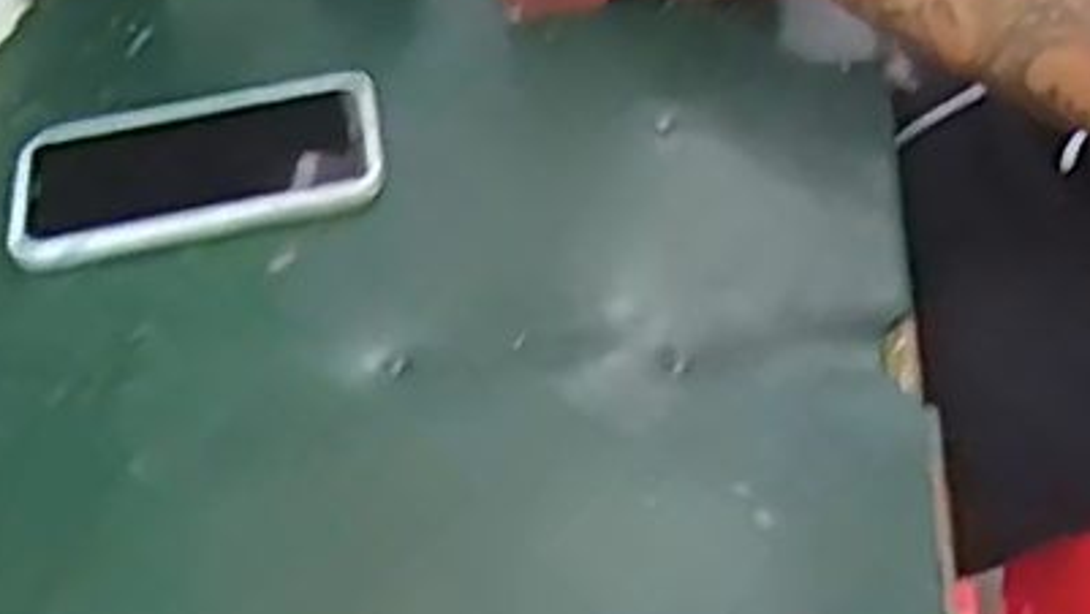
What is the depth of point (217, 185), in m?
0.631
